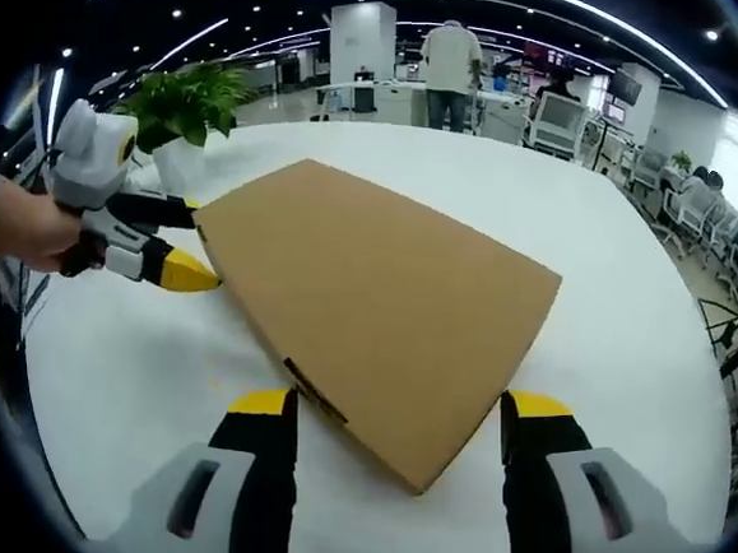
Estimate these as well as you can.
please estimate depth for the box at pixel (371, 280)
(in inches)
5.5 inches.
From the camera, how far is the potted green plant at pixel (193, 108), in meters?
0.410 meters.
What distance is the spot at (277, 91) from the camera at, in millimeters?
4848 millimeters.
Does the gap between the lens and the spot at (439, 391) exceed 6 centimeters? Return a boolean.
True
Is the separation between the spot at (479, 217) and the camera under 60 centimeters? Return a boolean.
True
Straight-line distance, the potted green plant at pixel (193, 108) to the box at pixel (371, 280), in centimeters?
60.5 centimeters.
